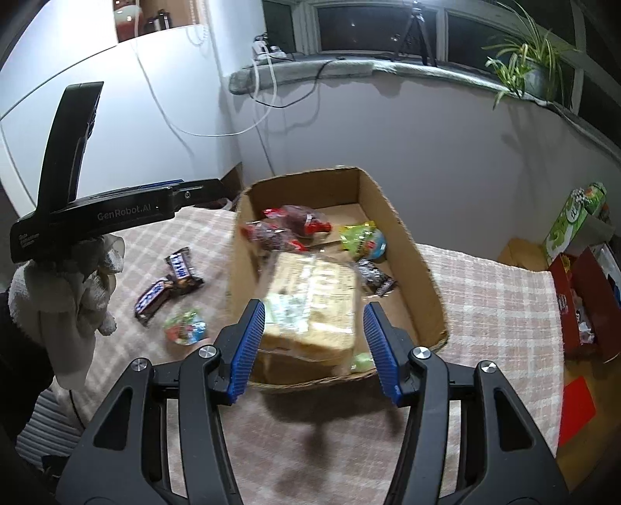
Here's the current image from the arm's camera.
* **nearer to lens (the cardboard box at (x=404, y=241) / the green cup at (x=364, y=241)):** the cardboard box
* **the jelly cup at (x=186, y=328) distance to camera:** 22.0 cm
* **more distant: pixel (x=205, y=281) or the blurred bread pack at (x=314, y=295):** pixel (x=205, y=281)
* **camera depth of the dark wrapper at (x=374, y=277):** 25.0 cm
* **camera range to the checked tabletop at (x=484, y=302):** 21.9 cm
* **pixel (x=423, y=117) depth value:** 47.1 cm
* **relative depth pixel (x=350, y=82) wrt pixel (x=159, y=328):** 23.9 cm
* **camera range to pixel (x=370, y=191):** 29.8 cm
